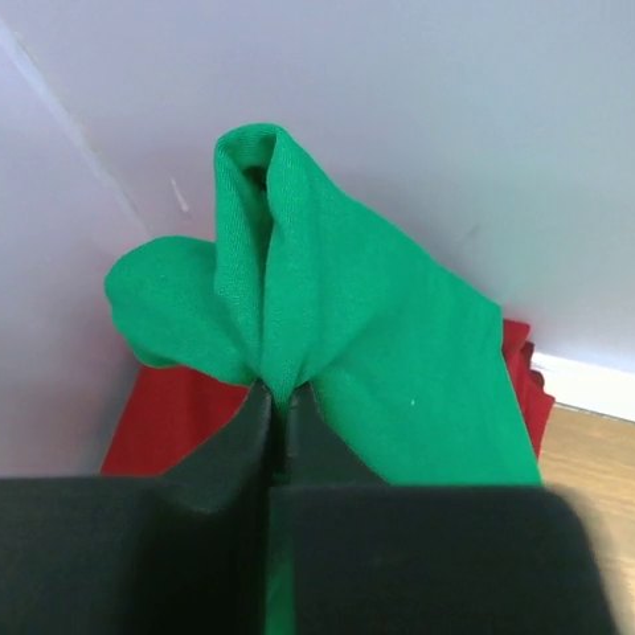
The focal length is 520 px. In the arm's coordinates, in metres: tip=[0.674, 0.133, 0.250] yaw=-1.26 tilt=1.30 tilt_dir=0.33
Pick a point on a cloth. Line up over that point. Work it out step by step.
Cloth: pixel (310, 290)
Going straight down, the gripper lands at: (284, 389)
Gap right in the picture ≈ 0.008 m
Gap up in the picture ≈ 0.023 m
Picture right, in the arm's axes = (cos(yaw), sin(yaw)) = (cos(-1.26), sin(-1.26)) = (0.306, -0.952)
Picture up, in the arm's axes = (-sin(yaw), cos(yaw)) = (0.952, 0.306)
Move = gap right × picture right + gap up × picture up = 0.008 × (0.306, -0.952) + 0.023 × (0.952, 0.306) = (0.024, -0.001) m
New position = tip + move = (0.674, 0.133) + (0.024, -0.001) = (0.698, 0.132) m
Length of the move = √(0.024² + (-0.001)²) = 0.024 m
Lined up before the move (within 0.02 m)? 0.024 ≥ 0.02, so no
